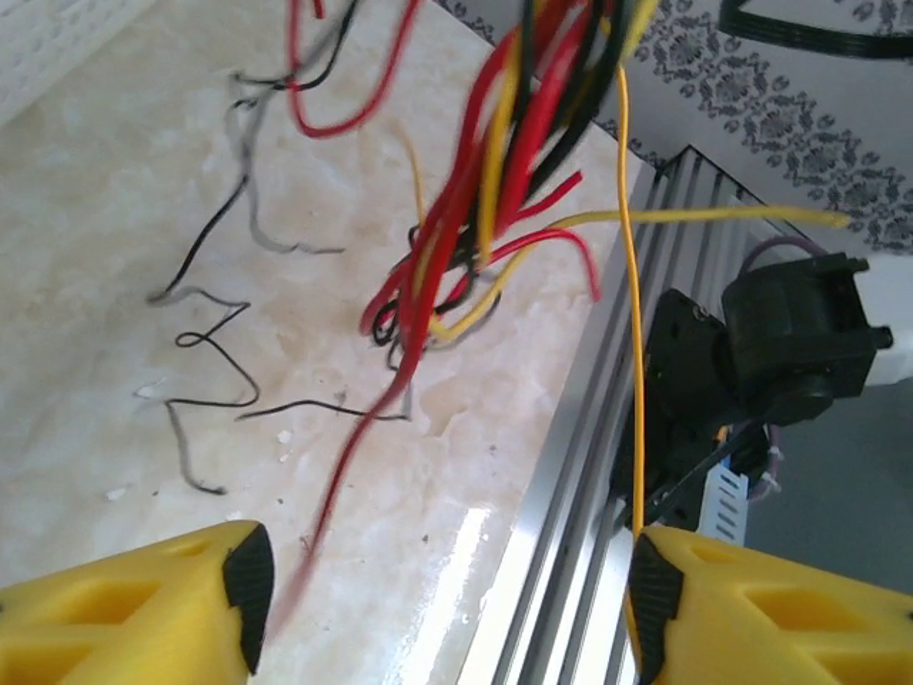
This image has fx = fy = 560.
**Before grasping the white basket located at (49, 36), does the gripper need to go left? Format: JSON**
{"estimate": true}

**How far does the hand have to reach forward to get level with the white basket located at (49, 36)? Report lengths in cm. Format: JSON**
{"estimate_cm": 26.6}

